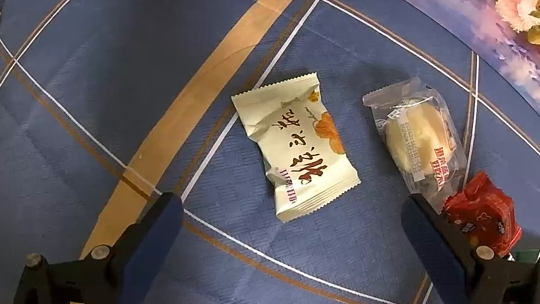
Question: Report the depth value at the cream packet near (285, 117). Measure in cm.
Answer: About 17.8 centimeters.

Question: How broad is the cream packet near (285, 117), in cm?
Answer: Probably around 5.2 centimeters.

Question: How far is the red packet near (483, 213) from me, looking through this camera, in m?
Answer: Close to 0.160 meters.

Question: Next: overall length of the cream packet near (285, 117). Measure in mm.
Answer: I'd say 88 millimeters.

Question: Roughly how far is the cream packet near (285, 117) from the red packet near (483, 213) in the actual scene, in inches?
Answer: About 6.7 inches, straight-line.

